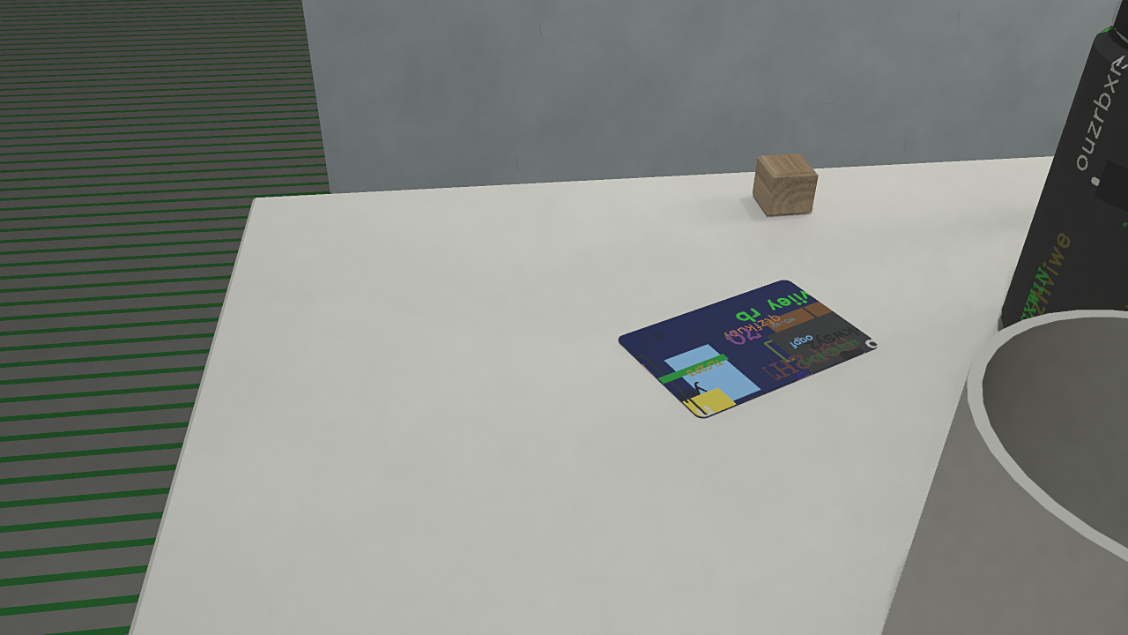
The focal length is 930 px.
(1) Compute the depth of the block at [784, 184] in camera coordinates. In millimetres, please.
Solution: roughly 430 millimeters
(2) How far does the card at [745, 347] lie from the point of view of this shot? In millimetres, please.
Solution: roughly 354 millimeters
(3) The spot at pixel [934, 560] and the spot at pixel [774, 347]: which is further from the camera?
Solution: the spot at pixel [774, 347]
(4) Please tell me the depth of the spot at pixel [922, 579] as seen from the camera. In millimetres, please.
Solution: roughly 212 millimeters
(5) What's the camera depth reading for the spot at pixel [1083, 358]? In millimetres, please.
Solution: roughly 224 millimeters
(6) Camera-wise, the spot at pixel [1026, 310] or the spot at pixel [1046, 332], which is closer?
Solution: the spot at pixel [1046, 332]
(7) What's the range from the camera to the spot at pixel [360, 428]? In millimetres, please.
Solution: roughly 316 millimeters
